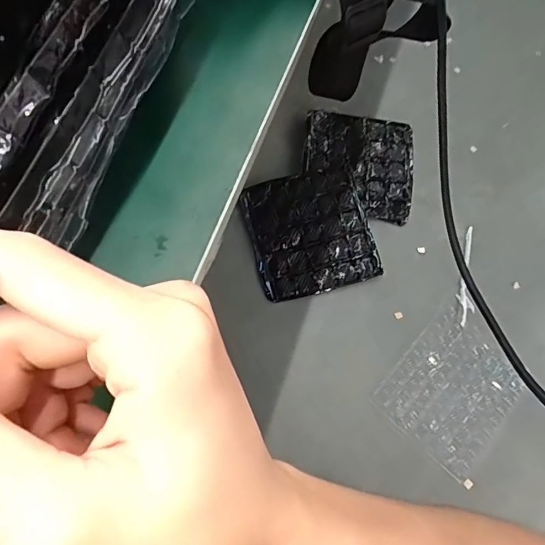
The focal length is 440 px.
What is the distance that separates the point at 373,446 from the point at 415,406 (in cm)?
12.1

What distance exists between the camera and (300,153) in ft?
3.586

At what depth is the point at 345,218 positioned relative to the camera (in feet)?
3.460

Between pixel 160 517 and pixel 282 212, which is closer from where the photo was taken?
pixel 160 517

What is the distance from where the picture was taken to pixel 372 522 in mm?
185

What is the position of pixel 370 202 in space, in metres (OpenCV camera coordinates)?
(0.241, -0.174, 1.088)

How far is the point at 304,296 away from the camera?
100.0cm

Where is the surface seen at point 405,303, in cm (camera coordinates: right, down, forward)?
(30.4, 7.0, 100.8)

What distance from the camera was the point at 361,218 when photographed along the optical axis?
1.052m

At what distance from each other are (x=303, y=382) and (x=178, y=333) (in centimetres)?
85.0

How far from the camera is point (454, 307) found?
1.012m

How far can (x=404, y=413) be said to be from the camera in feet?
3.024

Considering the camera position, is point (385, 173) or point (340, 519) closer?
point (340, 519)

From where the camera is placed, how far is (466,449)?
35.66 inches

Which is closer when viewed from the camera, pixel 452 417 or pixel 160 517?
pixel 160 517

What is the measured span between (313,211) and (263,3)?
30.83 inches

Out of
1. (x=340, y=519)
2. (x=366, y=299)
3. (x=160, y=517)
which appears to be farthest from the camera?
(x=366, y=299)

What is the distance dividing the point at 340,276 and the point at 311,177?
0.829 feet

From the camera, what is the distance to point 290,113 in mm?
1049

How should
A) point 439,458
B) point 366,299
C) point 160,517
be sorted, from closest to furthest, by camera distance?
point 160,517
point 439,458
point 366,299

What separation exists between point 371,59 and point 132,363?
53.89 inches

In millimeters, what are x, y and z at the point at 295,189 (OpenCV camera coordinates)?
(55, -200, 1060)

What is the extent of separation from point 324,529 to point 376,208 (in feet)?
3.183
